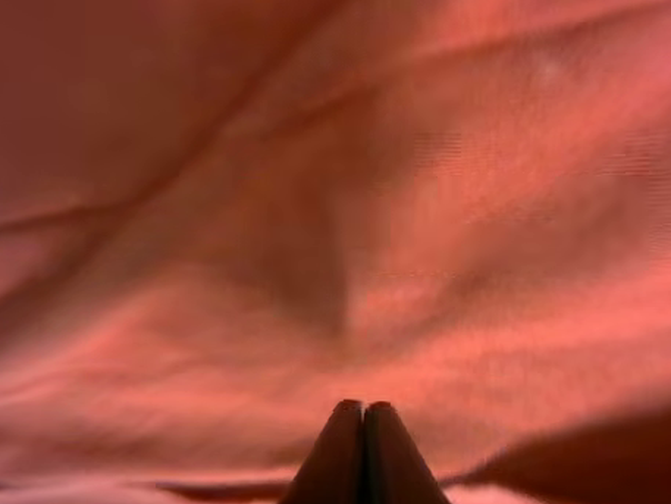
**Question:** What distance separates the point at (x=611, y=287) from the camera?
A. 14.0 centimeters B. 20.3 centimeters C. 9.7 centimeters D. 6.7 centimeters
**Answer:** C.

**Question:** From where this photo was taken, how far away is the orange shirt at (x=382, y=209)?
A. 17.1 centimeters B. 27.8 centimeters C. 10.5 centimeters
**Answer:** C.

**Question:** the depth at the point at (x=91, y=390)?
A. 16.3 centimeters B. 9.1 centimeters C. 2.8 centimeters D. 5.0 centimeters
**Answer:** A.

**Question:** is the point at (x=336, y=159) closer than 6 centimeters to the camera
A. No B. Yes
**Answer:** A.

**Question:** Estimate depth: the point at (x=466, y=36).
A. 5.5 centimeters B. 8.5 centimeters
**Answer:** B.

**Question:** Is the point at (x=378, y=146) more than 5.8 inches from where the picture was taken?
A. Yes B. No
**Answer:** B.

